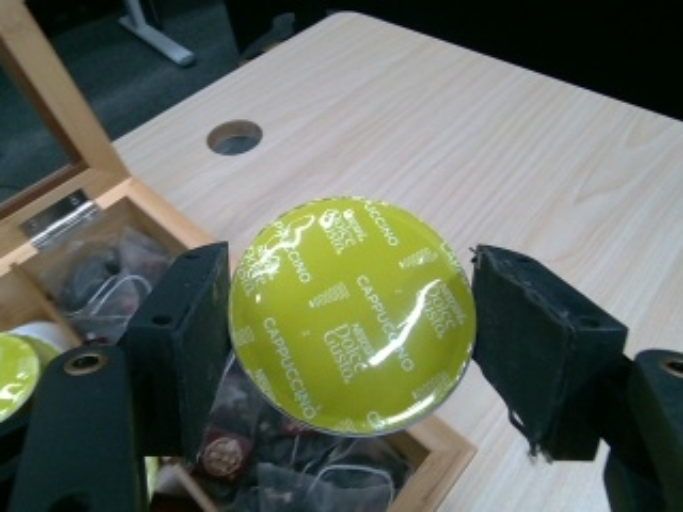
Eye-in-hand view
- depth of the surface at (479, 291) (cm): 9.6
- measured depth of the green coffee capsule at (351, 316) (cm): 8.4
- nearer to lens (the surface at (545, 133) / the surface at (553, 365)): surface at (553, 365)
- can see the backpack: No.
